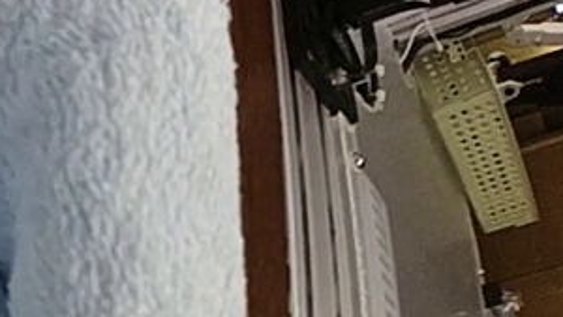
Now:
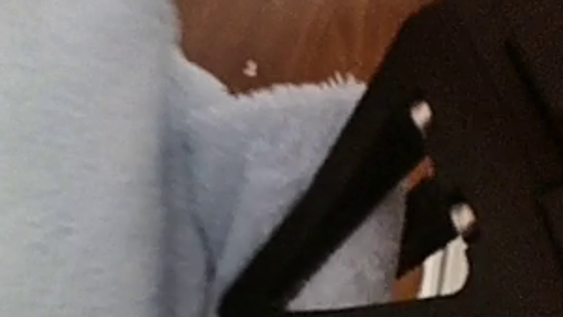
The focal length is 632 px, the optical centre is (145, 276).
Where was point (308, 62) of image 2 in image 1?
hidden
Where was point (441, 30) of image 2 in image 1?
moved
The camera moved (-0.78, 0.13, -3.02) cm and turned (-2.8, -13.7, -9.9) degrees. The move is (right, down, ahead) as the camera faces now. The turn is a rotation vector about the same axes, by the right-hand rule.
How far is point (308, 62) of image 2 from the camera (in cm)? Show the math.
In image 1: hidden, so can't triangulate
Estimated depth ≈ 20.3 cm
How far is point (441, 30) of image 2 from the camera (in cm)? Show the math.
In image 1: it moved, so can't triangulate
Estimated depth ≈ 9.2 cm
